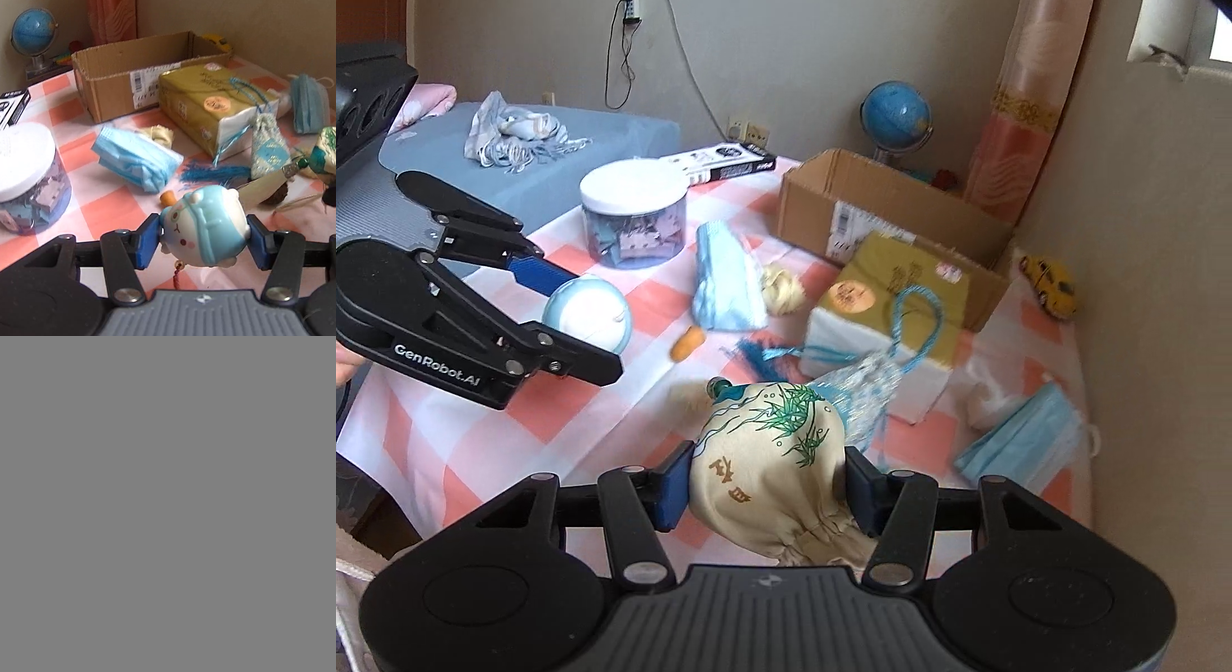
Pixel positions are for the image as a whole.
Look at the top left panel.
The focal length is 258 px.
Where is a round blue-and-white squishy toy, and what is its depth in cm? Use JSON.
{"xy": [205, 230], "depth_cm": 12.4}
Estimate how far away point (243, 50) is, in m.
0.54
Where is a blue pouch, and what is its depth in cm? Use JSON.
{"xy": [267, 147], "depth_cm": 25.8}
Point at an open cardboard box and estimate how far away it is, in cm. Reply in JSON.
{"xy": [137, 82], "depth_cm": 32.6}
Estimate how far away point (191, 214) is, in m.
0.13
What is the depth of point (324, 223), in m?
0.23
